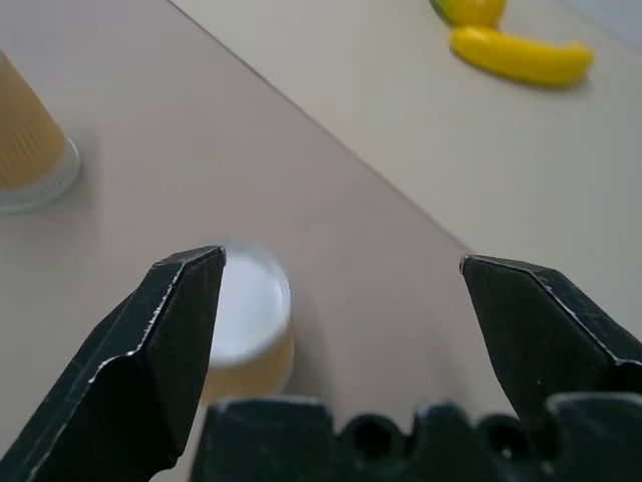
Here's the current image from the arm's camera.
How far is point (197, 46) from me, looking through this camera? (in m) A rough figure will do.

0.35 m

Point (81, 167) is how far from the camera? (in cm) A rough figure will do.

27 cm

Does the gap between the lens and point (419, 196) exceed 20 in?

no

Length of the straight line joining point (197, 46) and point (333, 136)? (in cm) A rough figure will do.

15 cm

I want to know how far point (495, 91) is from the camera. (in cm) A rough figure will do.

38 cm

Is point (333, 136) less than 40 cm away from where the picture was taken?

yes

